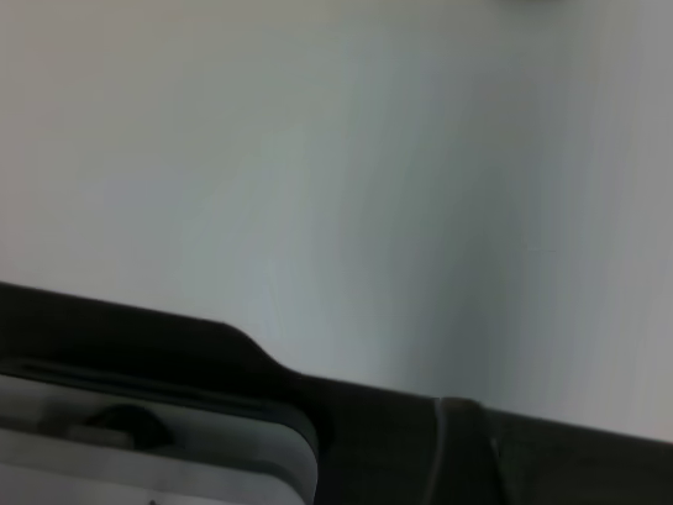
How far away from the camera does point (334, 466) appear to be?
1.33 metres

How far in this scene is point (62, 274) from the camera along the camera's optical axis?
0.50 meters

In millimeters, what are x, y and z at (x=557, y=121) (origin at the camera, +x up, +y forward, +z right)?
(87, 498, 146)

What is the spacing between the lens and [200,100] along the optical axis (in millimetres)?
492

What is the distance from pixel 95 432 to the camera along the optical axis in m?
0.82

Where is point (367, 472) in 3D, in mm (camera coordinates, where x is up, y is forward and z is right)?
(-388, 1331, 54)

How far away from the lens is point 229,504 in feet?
2.57

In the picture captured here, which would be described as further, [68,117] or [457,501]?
[68,117]

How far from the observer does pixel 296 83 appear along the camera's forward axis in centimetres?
49.3

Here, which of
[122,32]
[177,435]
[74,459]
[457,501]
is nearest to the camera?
[457,501]

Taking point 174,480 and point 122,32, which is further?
point 174,480

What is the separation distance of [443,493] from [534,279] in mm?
426

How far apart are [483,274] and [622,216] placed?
10.0 cm

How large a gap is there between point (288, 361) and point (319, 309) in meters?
0.04

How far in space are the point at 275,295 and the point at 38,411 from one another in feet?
2.07

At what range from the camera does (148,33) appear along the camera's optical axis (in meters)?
0.49

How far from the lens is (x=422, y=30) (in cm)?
49.2

